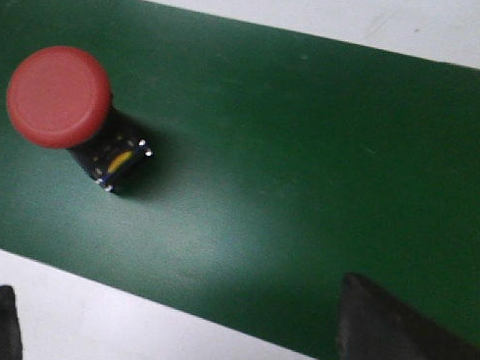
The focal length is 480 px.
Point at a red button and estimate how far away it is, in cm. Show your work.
Location: (58, 89)
Edges: (7, 97), (110, 97)
Apparent span = 110 - 7 = 103 px
Real span ≈ 3.5 cm
Distance = focal length * real span / apparent span = 480 * 3.5 / 103 = 16.3 cm
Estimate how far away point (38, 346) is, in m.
0.30
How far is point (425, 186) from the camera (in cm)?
21.9
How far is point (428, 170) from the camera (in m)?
0.22
